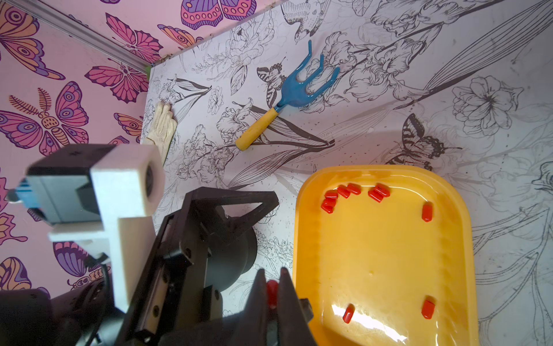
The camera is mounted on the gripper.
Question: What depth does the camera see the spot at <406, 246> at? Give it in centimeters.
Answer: I'd say 23.8 cm.

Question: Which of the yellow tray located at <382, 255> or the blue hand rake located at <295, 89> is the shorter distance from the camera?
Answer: It's the yellow tray.

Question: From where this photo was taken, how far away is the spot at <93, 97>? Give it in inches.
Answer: Estimated at 23.8 in.

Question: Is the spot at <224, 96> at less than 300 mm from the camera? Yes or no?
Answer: No.

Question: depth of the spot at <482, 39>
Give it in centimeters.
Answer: I'd estimate 22.7 cm.

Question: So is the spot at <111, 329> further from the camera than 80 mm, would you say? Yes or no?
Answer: Yes.

